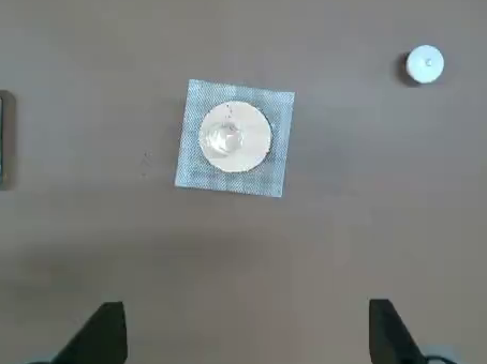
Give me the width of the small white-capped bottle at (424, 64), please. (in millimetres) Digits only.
52
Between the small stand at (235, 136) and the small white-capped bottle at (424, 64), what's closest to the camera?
small stand
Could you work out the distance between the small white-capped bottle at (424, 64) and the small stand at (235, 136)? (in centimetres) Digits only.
29.2
